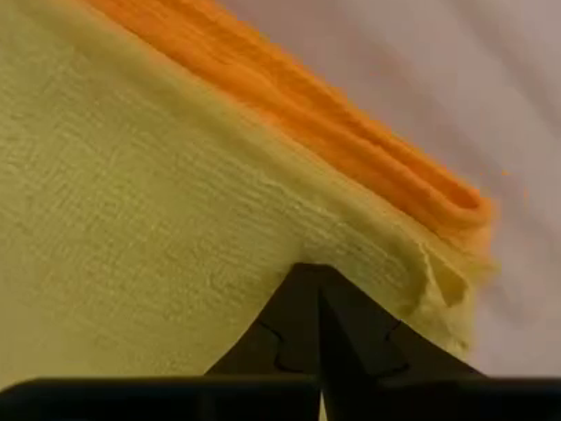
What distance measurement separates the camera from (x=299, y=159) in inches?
4.46

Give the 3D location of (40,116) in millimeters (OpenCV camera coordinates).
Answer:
(-57, -22, 105)

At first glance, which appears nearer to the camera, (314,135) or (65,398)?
(65,398)

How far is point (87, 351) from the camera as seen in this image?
0.391 feet

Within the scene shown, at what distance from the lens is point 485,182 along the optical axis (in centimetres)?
13.9

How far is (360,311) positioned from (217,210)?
0.048m

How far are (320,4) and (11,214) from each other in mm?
98

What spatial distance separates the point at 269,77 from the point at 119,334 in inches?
3.08

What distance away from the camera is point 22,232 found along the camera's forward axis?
0.111 m

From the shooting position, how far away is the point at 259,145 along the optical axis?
0.111 meters

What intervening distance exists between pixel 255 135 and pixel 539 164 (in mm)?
95

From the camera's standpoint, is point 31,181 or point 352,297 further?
point 31,181

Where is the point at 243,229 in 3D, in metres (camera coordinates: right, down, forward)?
(-0.009, 0.005, 0.114)

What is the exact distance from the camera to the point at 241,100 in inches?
4.42

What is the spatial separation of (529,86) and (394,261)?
7.3 cm

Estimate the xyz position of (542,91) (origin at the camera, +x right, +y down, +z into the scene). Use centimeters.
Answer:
(8.2, -3.7, 13.8)

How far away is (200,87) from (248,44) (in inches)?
0.66

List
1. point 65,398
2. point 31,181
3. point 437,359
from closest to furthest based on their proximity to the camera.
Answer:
1. point 65,398
2. point 437,359
3. point 31,181

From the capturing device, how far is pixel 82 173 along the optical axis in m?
0.109

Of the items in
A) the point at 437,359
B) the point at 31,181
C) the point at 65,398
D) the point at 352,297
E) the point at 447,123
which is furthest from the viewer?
the point at 447,123

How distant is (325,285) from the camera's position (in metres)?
0.092

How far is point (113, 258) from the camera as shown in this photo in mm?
114

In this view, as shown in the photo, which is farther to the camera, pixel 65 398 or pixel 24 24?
pixel 24 24
